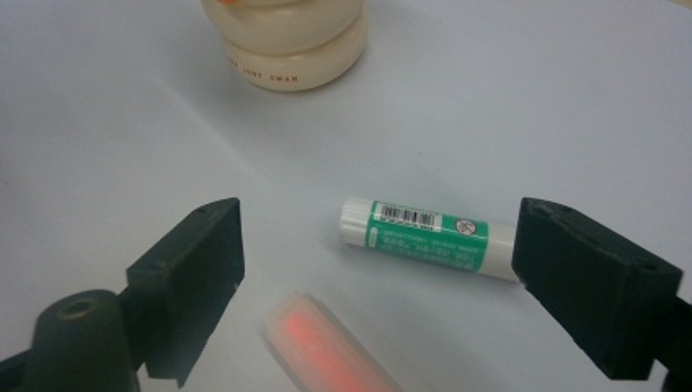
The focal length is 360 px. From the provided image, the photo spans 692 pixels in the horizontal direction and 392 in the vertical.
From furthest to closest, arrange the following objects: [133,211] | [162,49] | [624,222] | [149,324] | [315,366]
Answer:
[162,49] > [133,211] > [624,222] > [315,366] > [149,324]

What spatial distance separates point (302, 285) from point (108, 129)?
0.176 metres

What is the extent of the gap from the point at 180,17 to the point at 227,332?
0.838 feet

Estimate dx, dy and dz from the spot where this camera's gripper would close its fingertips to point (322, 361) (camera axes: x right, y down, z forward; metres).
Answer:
(-0.019, 0.066, 0.042)

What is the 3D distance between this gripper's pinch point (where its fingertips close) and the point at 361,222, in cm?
6.1

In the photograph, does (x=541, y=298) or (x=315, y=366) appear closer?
(x=541, y=298)

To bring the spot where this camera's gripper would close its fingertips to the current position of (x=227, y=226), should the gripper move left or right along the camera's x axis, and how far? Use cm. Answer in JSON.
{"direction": "left", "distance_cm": 3.8}

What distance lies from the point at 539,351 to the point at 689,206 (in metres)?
0.119

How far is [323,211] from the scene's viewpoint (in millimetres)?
202

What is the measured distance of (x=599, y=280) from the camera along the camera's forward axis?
70mm

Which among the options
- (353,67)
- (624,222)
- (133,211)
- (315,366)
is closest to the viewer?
(315,366)

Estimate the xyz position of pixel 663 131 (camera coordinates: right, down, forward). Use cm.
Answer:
(19.0, -3.8, 21.0)

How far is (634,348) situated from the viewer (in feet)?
0.217

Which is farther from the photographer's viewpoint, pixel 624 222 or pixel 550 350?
pixel 624 222

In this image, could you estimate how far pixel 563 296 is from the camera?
0.079 metres

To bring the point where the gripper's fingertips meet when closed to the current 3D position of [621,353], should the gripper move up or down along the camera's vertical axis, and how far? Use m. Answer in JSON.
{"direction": "down", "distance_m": 0.023}

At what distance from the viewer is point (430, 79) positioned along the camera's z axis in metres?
0.241

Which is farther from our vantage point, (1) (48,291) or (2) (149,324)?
(1) (48,291)

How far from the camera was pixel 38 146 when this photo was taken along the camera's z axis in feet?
0.778

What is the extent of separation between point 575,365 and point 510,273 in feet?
0.161

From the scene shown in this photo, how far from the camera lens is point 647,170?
0.200 metres

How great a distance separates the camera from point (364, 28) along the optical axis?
0.767ft

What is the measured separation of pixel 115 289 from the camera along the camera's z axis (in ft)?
0.621

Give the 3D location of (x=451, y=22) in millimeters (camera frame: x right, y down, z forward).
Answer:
(80, -130, 266)

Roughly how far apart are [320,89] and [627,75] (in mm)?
202

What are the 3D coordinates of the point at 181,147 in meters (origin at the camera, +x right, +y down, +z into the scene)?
(-0.106, -0.031, 0.229)

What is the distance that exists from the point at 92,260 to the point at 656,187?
1.042 ft
